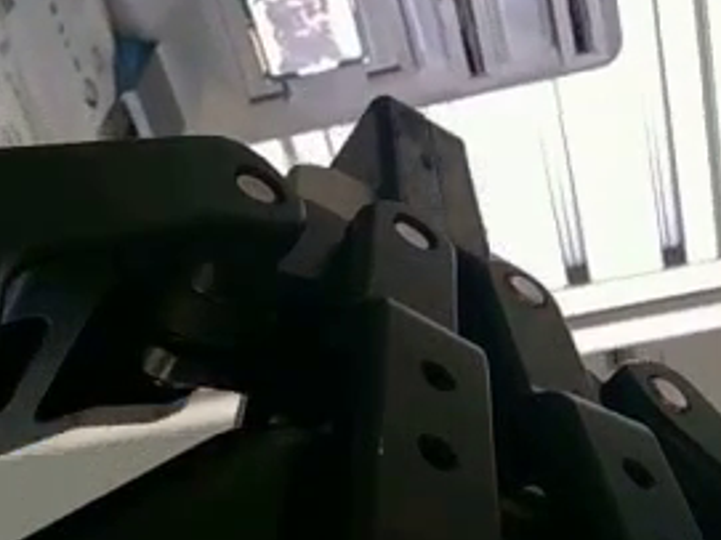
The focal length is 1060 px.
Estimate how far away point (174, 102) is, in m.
0.37
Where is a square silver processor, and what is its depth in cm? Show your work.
Location: (304, 27)
Edges: (255, 36), (355, 11)
Size in the image = √((355 - 255)² + (36 - 11)²) = 103 px
Physical size ≈ 3.5 cm
Depth = focal length · physical size / size in the image = 1060 · 3.5 / 103 = 36.0 cm
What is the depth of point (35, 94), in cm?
29.5
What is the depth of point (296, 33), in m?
0.35
